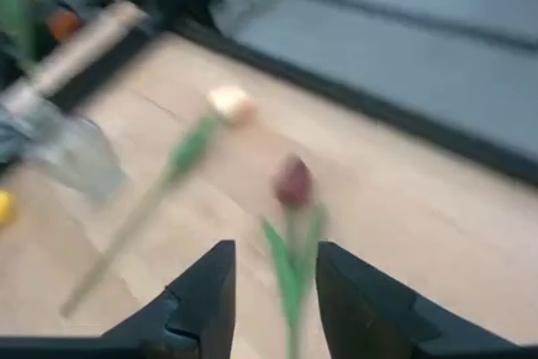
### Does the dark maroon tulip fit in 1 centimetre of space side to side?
No.

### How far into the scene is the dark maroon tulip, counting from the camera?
Approximately 38.1 centimetres.

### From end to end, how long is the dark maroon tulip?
Approximately 5.1 centimetres.

